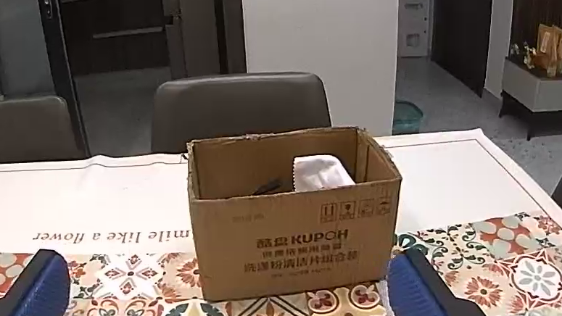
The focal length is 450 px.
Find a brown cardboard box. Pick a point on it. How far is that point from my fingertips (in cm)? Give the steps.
Where the fingertips would meet: at (227, 249), depth: about 13.1 cm
Brown cardboard box: at (271, 243), depth: about 47.4 cm
Forward = object depth - fingertip depth = 47.4 - 13.1 = 34.3 cm
Right of the fingertips: about 4.7 cm
Down from the fingertips: about 8.5 cm
Distance = sqrt(forward^2 + right^2 + down^2) = sqrt(34.3^2 + 4.7^2 + 8.5^2) = 35.6 cm
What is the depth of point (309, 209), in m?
0.458
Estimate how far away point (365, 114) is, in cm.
173.4
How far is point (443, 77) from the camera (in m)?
3.225
